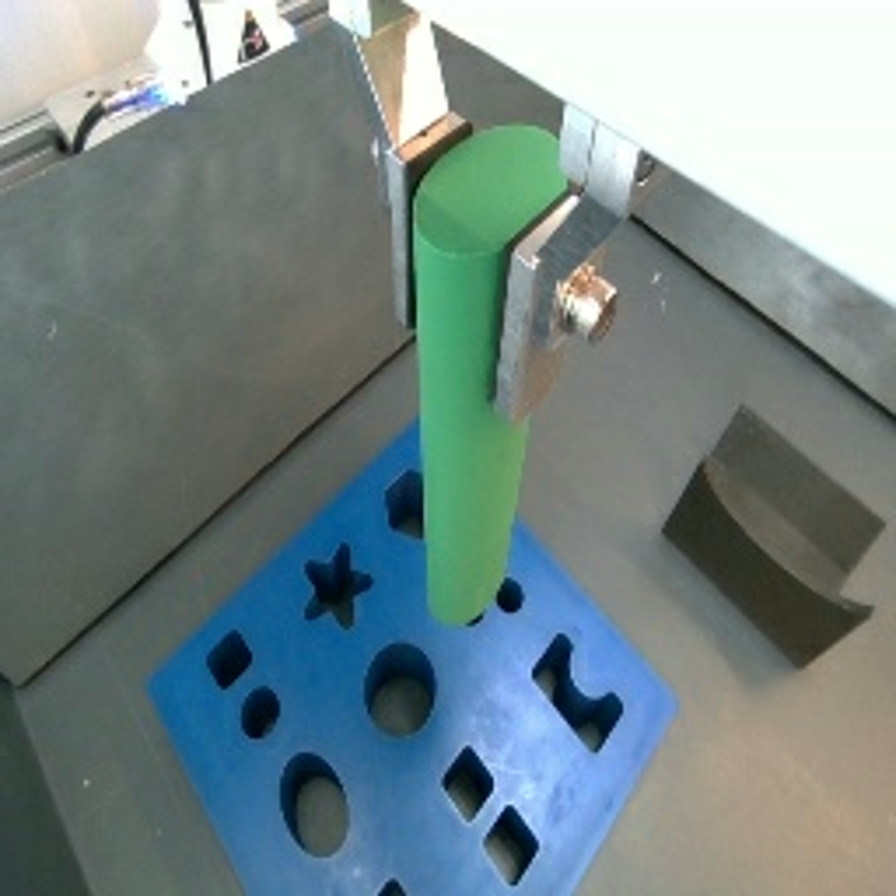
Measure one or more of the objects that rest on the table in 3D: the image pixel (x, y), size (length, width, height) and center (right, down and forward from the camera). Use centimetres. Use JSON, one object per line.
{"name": "dark gray curved block", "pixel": [757, 516], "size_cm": [11.7, 10.7, 6.4], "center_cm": [24.7, 4.1, 41.1]}

